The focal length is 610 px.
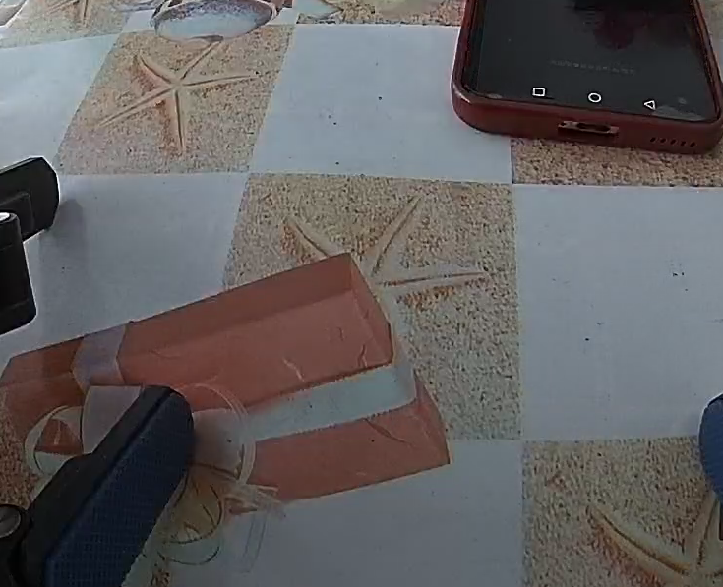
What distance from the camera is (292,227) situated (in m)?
0.134

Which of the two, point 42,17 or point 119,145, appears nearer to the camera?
point 119,145

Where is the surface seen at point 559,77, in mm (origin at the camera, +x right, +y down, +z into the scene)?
(50, -55, 140)

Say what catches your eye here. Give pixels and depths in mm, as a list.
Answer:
- phone [591,6]: 154 mm

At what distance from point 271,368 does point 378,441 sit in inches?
1.01

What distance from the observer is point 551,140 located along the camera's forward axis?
0.140 meters

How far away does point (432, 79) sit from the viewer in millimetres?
152

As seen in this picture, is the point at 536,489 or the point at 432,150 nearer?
the point at 536,489

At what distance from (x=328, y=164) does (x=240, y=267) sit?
1.30 inches

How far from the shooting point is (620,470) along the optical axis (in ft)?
0.332

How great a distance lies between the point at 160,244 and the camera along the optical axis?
0.134 m

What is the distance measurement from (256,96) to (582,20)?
9.5cm

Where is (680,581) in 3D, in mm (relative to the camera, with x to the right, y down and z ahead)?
(55, 54, 89)

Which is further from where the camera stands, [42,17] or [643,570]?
[42,17]

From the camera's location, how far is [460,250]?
0.417 feet

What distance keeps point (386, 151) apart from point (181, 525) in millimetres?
95

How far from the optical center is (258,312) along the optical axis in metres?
0.124

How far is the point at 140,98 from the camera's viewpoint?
0.523ft
